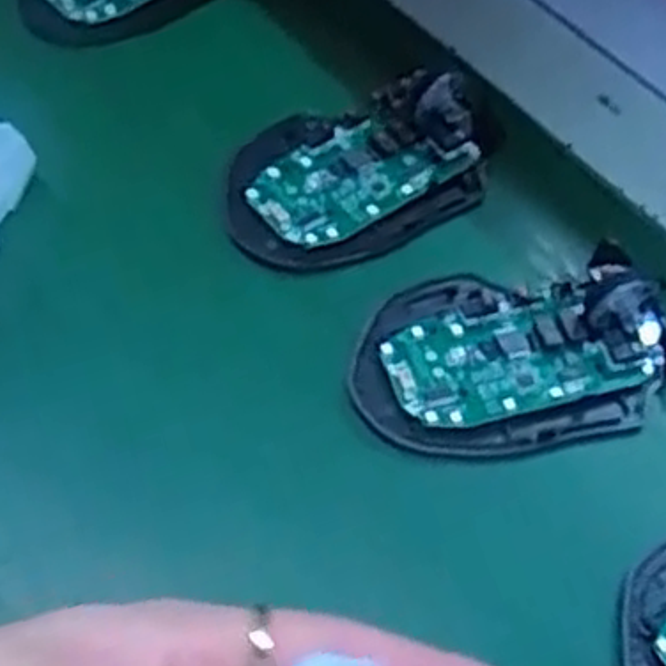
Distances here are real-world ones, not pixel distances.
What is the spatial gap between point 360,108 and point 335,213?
0.050 metres

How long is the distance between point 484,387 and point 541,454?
0.030 metres

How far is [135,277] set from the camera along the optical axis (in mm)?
442

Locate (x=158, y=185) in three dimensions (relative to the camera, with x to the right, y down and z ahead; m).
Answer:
(-0.068, -0.058, 0.461)

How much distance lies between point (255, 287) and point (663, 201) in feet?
0.545

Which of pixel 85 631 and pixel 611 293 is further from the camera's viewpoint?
pixel 611 293

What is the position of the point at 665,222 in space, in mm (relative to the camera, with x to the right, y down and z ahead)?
(129, -43, 471)

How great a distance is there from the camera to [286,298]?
44.1 centimetres

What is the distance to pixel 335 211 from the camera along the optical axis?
0.453 metres

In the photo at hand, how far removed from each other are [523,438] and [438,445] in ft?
0.095

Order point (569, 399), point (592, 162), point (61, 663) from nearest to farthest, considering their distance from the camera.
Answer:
point (61, 663) → point (569, 399) → point (592, 162)

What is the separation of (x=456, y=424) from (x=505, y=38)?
0.202m

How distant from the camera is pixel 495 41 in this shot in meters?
0.522

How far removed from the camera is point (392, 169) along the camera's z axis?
1.525 ft

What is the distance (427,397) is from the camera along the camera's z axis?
40.3 cm

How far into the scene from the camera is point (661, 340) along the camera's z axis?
16.42 inches

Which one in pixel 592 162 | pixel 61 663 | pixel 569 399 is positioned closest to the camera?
pixel 61 663

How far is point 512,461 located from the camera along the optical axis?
398 millimetres

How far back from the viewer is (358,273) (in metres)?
0.443

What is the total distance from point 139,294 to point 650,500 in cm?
19.9

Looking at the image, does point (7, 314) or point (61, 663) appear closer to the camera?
point (61, 663)

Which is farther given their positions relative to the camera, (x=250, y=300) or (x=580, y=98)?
(x=580, y=98)

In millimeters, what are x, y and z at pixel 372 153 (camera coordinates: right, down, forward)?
(15, -70, 466)
